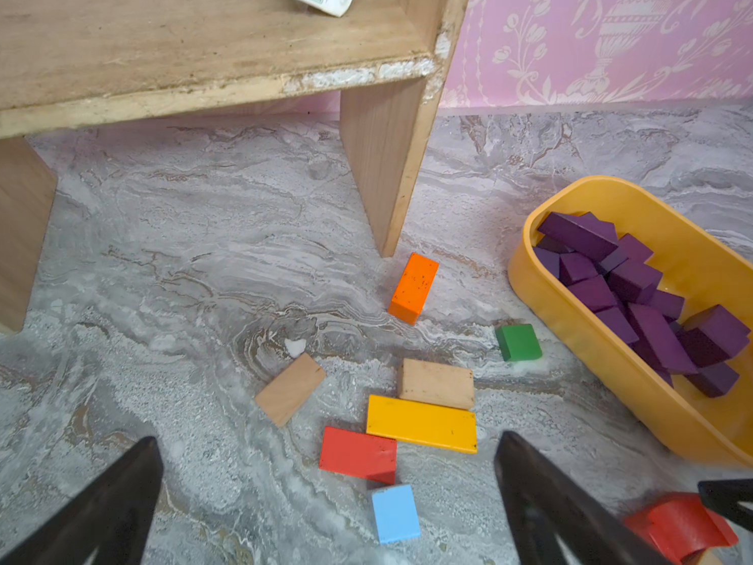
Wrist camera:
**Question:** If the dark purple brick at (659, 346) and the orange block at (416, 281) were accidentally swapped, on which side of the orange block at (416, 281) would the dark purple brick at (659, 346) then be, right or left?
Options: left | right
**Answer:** left

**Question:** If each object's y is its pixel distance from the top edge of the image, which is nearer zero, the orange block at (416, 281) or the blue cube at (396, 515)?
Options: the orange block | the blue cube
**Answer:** the orange block

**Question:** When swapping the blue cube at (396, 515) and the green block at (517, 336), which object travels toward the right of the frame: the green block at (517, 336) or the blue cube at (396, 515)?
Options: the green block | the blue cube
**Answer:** the blue cube

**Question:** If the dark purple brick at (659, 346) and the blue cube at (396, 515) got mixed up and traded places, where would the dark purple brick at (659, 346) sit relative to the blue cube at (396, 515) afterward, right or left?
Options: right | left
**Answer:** left

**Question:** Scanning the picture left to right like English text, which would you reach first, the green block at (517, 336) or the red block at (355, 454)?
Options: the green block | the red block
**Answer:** the red block

